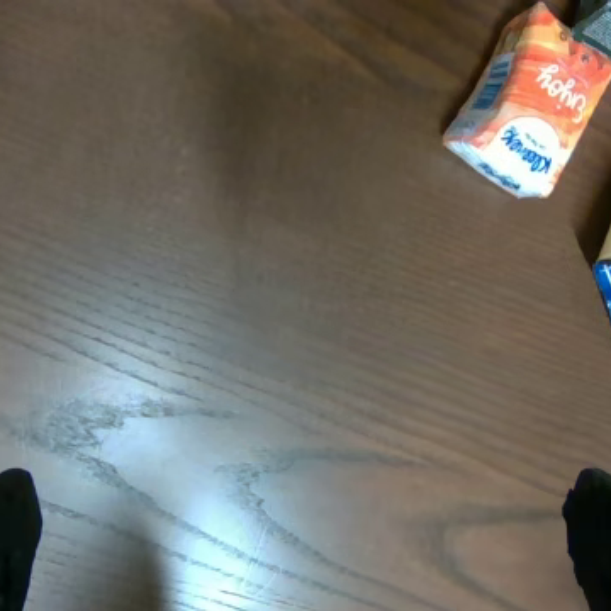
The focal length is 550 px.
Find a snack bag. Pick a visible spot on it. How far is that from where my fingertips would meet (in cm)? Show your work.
Where the fingertips would meet: at (291, 502), depth ≈ 9.5 cm
Snack bag: at (515, 133), depth ≈ 24.7 cm
Ahead = object depth − fingertip depth = 24.7 − 9.5 = 15.2 cm
Right of the fingertips ≈ 9.9 cm
Down from the fingertips ≈ -11.2 cm
Distance = √(ahead² + right² + down²) = √(15.2² + 9.9² + (-11.2)²) = 21.3 cm
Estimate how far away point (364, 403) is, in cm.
29.3
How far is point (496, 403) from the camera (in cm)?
30.4
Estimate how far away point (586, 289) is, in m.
0.302
